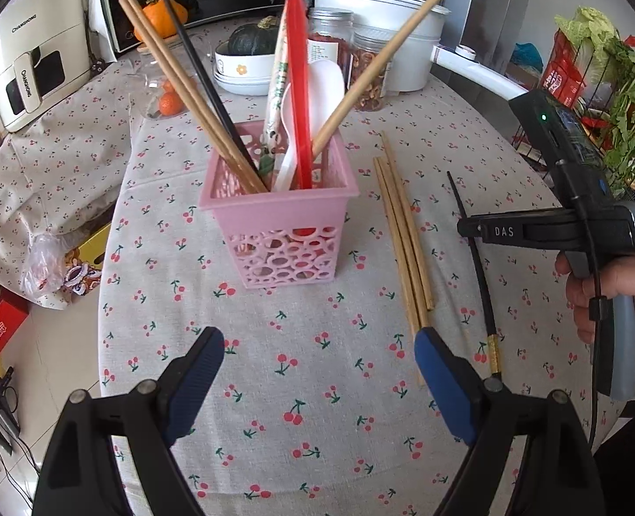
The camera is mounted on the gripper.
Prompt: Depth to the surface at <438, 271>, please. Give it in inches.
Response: Roughly 8.5 inches

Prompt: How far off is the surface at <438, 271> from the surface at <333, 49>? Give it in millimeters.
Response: Roughly 294 millimeters

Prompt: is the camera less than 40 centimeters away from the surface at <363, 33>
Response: Yep

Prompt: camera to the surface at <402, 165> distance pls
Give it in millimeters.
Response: Roughly 286 millimeters

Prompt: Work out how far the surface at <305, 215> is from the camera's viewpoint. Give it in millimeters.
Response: Roughly 136 millimeters

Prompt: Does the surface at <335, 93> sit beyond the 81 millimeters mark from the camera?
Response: Yep

